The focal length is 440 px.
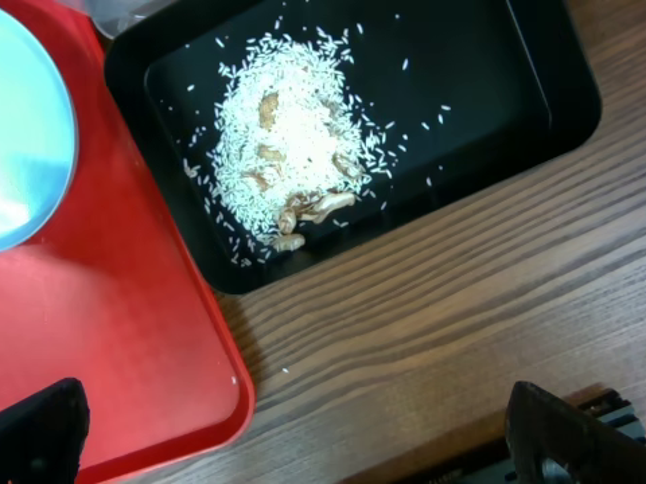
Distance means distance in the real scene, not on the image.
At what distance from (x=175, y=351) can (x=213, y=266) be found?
87 mm

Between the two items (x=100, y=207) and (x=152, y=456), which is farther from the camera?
(x=152, y=456)

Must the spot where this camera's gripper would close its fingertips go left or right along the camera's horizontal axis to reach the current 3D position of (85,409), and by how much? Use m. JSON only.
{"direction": "left", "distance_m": 0.047}

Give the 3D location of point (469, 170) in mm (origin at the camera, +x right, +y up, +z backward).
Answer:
(101, 50, -310)

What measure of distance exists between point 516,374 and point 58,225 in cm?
37.0

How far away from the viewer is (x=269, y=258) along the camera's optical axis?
32.5cm

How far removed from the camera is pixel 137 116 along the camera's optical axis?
0.298 meters

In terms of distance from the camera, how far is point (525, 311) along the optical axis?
1.077 feet

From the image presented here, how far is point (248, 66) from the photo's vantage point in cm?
30.2

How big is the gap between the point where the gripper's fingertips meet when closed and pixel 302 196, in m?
0.229

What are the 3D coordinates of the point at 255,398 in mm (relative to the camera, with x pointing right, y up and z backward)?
(-53, -120, -333)

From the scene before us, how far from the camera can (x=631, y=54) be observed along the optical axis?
29.4 centimetres

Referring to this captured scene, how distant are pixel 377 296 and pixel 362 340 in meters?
0.037

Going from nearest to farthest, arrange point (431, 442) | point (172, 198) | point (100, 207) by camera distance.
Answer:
point (172, 198), point (100, 207), point (431, 442)

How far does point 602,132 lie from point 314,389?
27.6 centimetres

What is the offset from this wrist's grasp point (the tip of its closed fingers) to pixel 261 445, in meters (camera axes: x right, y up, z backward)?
(-0.045, -0.133, -0.262)

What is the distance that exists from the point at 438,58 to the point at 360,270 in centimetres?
15.7

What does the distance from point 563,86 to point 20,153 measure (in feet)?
1.257

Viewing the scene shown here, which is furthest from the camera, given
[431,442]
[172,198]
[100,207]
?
[431,442]

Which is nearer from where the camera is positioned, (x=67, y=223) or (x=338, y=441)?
(x=67, y=223)

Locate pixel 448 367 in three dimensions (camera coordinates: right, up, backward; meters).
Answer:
(0.095, -0.096, -0.338)

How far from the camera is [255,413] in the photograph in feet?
1.153

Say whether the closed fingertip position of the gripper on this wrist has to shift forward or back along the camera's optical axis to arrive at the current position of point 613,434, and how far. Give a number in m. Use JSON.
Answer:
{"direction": "back", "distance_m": 0.024}

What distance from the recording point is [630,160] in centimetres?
30.7

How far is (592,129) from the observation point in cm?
26.6

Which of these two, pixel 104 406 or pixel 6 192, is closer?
pixel 6 192

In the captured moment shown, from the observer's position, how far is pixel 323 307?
334 mm
